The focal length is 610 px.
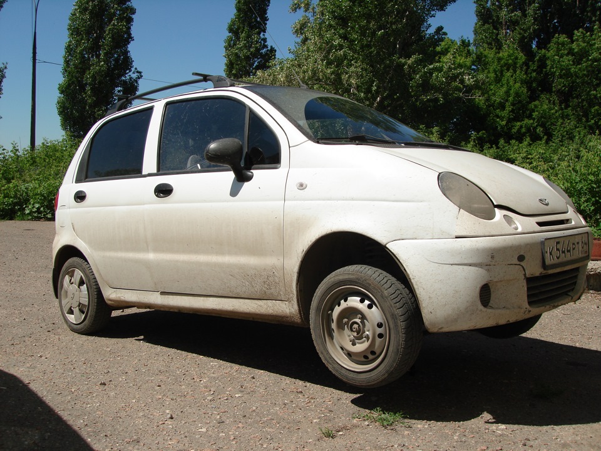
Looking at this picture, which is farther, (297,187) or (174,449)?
(297,187)

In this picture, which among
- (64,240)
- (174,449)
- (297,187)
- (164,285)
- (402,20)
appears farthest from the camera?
(402,20)

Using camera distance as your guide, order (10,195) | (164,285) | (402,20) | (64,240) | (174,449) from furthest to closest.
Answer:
(402,20), (10,195), (64,240), (164,285), (174,449)

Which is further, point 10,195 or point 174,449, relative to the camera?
point 10,195

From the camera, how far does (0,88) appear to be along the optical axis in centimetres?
2936

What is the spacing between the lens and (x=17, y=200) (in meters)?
18.3

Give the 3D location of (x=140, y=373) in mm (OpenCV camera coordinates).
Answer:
(-1067, 984, 4055)

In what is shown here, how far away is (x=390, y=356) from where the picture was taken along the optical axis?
3062 mm

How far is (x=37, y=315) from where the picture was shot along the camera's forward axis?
5.86 meters

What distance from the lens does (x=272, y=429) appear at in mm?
3057

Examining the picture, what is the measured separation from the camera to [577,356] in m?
4.33

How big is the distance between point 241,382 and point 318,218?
122 cm

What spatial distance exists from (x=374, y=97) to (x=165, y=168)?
69.5 feet

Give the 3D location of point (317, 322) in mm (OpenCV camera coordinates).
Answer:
(95, 536, 3369)

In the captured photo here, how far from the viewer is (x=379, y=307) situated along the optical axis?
3129 millimetres

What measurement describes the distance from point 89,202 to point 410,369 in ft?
9.28

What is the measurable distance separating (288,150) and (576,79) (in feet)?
116

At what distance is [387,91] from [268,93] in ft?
69.3

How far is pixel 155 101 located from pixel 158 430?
2.64 metres

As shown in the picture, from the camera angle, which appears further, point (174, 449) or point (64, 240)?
point (64, 240)

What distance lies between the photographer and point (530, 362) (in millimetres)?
4180

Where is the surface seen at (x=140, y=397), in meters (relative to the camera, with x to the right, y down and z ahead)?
(-0.94, 1.01, 3.57)

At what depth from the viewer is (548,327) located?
5.22 metres
